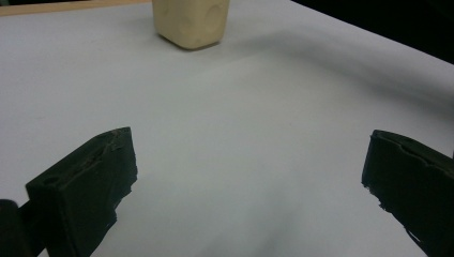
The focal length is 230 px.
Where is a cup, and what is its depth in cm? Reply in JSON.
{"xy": [191, 21], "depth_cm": 28.2}
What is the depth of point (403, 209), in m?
0.07
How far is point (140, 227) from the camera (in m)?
0.14
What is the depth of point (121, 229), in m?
0.14
